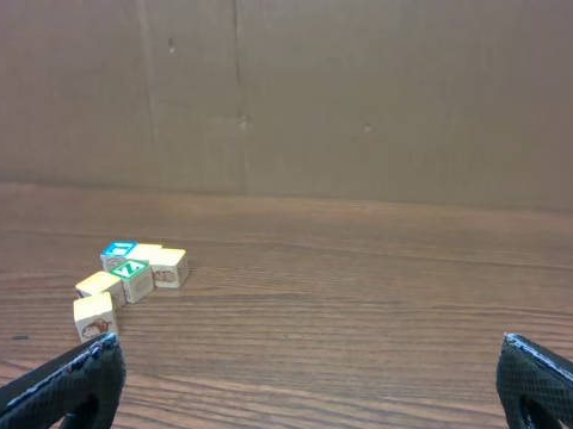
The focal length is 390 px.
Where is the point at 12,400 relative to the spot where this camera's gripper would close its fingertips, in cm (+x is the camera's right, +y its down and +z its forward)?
(-4.9, -0.5, -3.1)

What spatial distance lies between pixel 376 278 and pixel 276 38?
35.7 centimetres

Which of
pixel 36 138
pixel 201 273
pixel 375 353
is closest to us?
pixel 375 353

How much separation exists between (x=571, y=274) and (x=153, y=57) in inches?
24.61

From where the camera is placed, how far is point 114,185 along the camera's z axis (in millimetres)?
694

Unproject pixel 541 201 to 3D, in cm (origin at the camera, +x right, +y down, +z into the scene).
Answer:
(39.4, -1.9, 57.3)

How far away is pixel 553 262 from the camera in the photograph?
1.454ft

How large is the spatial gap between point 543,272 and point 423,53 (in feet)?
1.049

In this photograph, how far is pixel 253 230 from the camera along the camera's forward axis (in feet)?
1.761

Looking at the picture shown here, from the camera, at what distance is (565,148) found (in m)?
0.534

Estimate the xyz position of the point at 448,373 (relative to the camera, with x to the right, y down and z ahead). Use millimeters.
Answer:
(132, 130, 307)

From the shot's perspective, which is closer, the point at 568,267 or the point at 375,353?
the point at 375,353

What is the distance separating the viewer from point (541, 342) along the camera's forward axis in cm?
33.2

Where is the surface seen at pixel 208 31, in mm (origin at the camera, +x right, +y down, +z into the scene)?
(-110, -261, 554)

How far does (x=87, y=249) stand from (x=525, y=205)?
0.631 meters

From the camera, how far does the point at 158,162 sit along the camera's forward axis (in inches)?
25.92

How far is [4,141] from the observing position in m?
0.702

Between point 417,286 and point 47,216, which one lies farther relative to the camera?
point 47,216

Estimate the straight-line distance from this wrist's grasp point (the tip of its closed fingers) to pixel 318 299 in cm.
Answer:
30.9

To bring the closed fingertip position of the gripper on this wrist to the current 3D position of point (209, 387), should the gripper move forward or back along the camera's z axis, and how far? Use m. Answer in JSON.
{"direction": "forward", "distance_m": 0.210}

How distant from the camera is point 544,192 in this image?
567 millimetres

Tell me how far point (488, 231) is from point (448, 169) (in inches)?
4.52

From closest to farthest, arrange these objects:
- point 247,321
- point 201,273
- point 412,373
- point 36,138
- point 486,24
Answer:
point 412,373
point 247,321
point 201,273
point 486,24
point 36,138

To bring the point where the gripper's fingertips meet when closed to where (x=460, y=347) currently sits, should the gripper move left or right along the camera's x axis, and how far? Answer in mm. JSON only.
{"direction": "right", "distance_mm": 148}

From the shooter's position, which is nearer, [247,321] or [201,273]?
[247,321]

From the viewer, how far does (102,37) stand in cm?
58.6

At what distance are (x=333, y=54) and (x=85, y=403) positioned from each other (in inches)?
21.10
